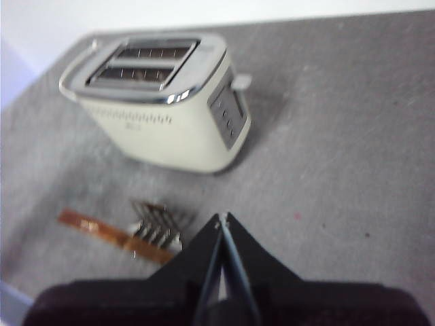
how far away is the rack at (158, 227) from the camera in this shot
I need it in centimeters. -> The rack at (158, 227) sits about 48.2 centimeters away.
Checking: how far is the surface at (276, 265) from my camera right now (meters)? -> Looks like 0.088 meters.
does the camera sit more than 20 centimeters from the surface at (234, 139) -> Yep.
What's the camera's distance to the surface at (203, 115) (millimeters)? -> It's 412 millimeters away.
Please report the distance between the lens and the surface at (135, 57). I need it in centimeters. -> I'd say 47.6 centimeters.
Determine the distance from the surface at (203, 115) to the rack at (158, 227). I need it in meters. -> roughly 0.197 meters
